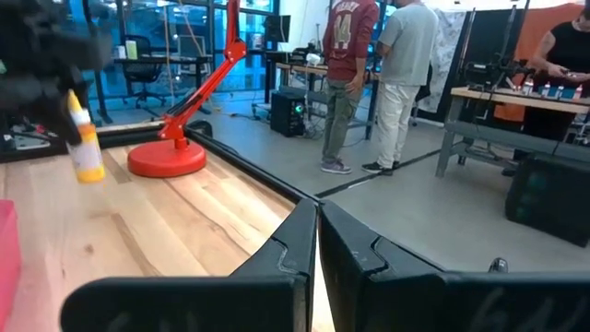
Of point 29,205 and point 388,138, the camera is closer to point 29,205.
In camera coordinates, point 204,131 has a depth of 0.80 meters.
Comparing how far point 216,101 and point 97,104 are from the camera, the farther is point 216,101.
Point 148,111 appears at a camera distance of 3.61 meters.
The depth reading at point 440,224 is 1.86 meters.
